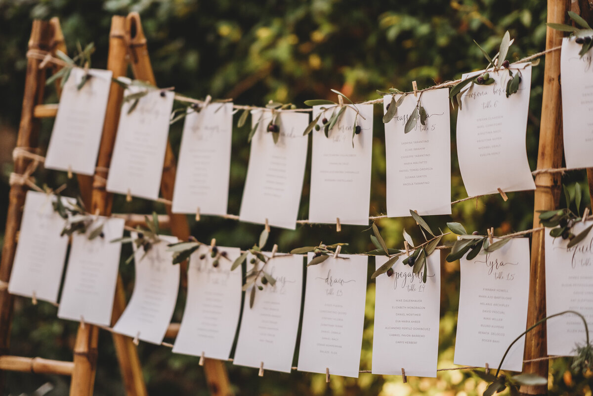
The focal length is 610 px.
Quick check: width of the white paper card located at (494, 307) in centimeters? Just the number.
10.5
Quick check: width of the paper card with names located at (495, 134) in centimeters? Just the number.
10.5
Quick one: depth of the white paper card located at (494, 307) in centimeters? Just the number.
95.7
